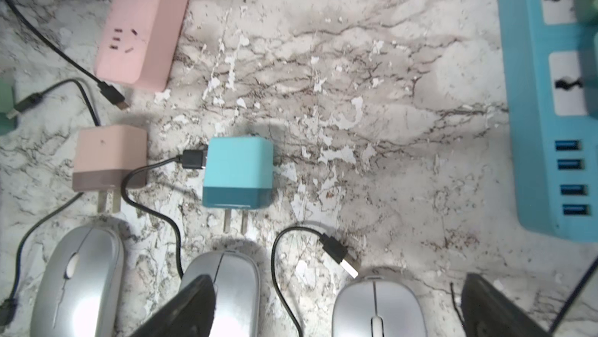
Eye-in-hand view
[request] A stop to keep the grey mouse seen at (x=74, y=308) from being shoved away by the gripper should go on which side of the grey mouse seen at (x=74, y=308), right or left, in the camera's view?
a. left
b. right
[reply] a
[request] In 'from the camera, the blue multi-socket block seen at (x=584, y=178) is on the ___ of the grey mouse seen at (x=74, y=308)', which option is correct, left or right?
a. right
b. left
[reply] a
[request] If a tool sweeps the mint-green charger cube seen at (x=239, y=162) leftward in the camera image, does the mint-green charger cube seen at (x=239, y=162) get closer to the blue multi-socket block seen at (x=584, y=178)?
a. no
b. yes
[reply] a
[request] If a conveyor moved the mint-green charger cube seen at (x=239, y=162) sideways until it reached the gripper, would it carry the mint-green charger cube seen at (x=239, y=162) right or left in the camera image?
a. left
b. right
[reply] b
